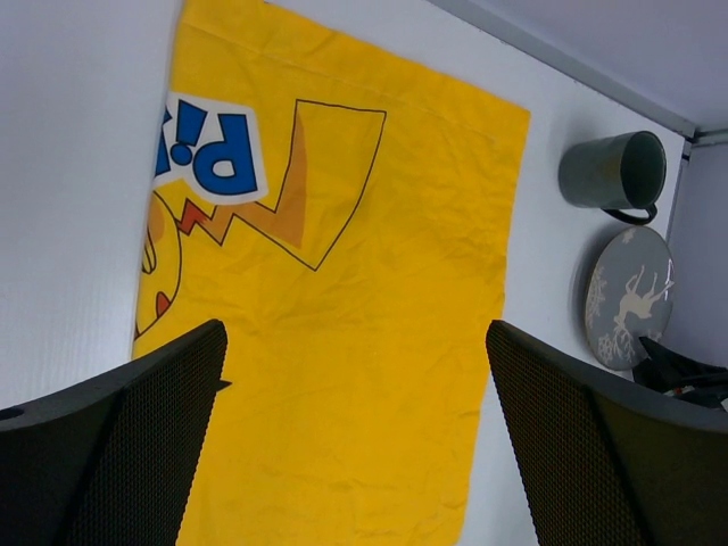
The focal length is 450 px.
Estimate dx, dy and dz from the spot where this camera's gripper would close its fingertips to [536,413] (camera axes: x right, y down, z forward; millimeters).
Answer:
(46, 16, -39)

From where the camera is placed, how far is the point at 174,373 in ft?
0.35

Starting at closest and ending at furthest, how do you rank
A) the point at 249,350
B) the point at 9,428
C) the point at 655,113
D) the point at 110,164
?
the point at 9,428 < the point at 110,164 < the point at 249,350 < the point at 655,113

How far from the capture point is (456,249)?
0.49 m

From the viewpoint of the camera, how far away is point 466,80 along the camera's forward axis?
1.568ft

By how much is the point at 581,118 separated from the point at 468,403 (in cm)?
38.9

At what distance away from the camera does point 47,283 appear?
325mm

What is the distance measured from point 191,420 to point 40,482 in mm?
56

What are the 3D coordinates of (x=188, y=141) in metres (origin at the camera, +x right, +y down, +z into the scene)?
(-0.142, -0.107, 0.356)

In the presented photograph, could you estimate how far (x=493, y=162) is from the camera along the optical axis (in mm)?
506

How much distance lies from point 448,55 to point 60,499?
0.49 metres

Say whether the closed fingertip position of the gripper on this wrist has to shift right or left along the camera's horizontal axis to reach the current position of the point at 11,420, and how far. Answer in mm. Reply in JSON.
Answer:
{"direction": "left", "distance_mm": 51}

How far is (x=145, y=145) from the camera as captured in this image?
344mm

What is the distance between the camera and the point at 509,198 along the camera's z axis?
1.721ft

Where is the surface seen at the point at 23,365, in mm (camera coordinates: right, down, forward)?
(-251, 66, 324)

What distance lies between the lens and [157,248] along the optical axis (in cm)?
35.4

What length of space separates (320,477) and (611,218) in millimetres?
516

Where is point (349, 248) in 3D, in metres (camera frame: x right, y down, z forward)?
(-0.015, -0.026, 0.432)

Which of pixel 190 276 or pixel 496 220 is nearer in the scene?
pixel 190 276

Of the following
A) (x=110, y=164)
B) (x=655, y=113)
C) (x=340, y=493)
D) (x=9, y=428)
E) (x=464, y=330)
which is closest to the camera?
(x=9, y=428)

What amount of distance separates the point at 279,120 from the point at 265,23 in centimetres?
7.8

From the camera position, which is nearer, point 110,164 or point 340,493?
point 110,164

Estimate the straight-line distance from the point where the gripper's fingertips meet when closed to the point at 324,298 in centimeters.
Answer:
28.0

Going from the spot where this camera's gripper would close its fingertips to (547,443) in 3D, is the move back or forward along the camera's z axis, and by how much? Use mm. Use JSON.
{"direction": "back", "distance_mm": 46}

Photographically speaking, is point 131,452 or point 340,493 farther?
point 340,493

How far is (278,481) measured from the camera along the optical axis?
16.83 inches

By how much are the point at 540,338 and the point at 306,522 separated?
36.0cm
